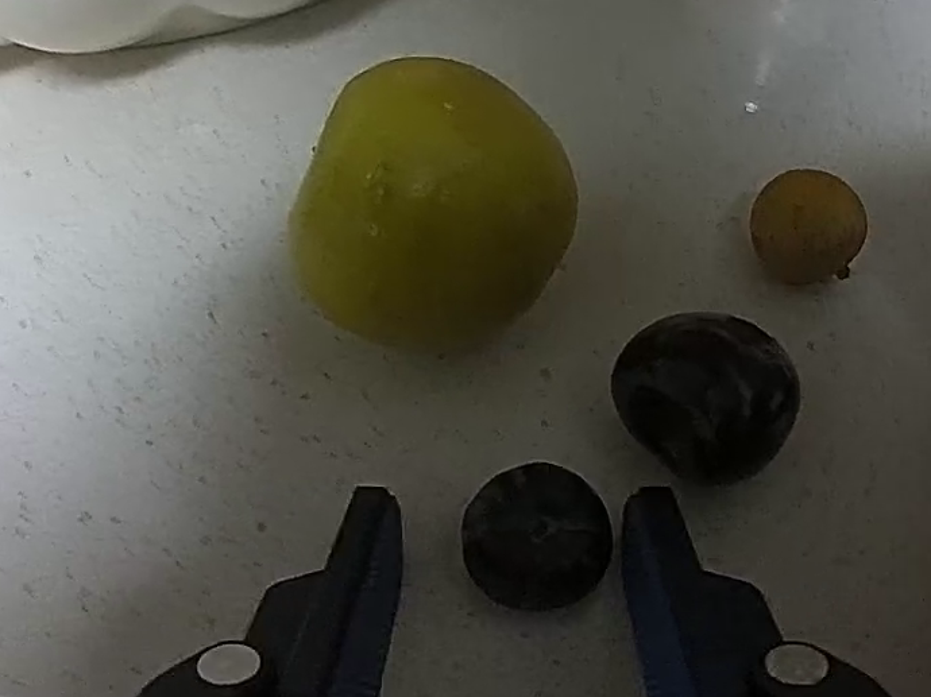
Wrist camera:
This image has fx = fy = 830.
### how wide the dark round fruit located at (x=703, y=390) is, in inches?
My estimate is 1.1 in.

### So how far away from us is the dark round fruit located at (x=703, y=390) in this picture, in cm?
I'd estimate 11.9 cm.

